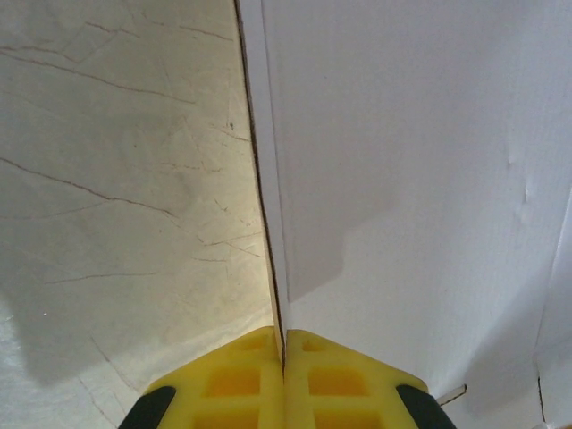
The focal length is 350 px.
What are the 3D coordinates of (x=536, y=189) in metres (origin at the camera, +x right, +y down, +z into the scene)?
(0.105, -0.011, 0.143)

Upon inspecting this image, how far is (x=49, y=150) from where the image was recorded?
7.2 cm

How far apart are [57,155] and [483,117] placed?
12.6 centimetres

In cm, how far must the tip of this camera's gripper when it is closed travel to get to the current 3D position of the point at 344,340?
4.0

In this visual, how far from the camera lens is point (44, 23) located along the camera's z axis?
0.213 ft

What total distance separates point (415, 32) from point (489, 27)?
0.03 meters

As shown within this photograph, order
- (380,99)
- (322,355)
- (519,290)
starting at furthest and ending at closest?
1. (519,290)
2. (380,99)
3. (322,355)

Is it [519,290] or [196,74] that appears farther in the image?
[519,290]

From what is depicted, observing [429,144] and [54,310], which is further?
[429,144]

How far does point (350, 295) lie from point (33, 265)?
90 millimetres

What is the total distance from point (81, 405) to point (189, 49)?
3.69 inches

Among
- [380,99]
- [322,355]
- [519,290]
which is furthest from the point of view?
[519,290]

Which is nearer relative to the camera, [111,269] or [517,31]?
[111,269]

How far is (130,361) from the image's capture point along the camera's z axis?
94 mm

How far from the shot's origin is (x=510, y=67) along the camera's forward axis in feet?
0.38

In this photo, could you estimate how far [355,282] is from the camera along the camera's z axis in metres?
0.12

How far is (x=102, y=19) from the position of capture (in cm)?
6.8

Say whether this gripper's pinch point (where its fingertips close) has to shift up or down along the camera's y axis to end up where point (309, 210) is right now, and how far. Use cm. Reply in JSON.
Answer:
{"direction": "up", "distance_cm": 3.7}

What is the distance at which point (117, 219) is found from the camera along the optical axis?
0.08m

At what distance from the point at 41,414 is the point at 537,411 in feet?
0.86

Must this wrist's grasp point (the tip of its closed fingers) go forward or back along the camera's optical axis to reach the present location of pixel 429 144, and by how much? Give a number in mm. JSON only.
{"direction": "forward", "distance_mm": 19}

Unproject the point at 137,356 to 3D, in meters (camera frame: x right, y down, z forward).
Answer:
(-0.039, 0.038, 0.094)

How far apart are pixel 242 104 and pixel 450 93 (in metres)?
0.07

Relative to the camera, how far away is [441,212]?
124mm

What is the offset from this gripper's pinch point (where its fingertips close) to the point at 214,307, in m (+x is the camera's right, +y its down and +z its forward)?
(-0.019, -0.009, 0.007)

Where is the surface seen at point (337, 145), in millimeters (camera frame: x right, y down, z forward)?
(16, -20, 98)

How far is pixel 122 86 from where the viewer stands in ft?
0.24
